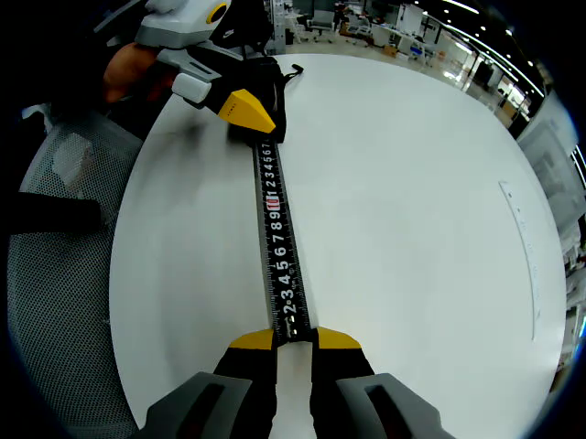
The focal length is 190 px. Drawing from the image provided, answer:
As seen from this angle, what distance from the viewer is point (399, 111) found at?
200mm

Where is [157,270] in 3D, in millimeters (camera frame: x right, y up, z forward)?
(-121, -34, 135)

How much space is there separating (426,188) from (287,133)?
0.151 meters

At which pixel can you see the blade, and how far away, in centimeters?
(275, 237), 12.7 centimeters

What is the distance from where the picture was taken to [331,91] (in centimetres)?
21.1

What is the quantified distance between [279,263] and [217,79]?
0.158m

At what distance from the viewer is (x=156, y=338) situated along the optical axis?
0.115 meters

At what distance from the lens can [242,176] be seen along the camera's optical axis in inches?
6.43

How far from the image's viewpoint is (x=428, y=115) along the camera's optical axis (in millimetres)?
203

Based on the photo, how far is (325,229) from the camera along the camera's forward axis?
14.5 cm

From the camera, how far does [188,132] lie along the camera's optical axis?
0.192m

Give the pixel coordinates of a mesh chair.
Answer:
[65,273]

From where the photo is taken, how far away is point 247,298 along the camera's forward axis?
12.9cm

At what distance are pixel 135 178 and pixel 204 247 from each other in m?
0.151

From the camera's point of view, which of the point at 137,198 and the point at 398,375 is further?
the point at 137,198

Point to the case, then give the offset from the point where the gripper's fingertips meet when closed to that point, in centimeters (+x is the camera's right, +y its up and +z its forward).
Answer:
(277,99), offset (-2.2, 19.1, 3.1)

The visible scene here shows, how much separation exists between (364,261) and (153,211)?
0.654ft

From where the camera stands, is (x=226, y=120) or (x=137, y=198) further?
(x=137, y=198)

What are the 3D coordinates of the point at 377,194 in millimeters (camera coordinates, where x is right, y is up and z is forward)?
(70, 32, 155)

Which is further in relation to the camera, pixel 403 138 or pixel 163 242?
pixel 403 138
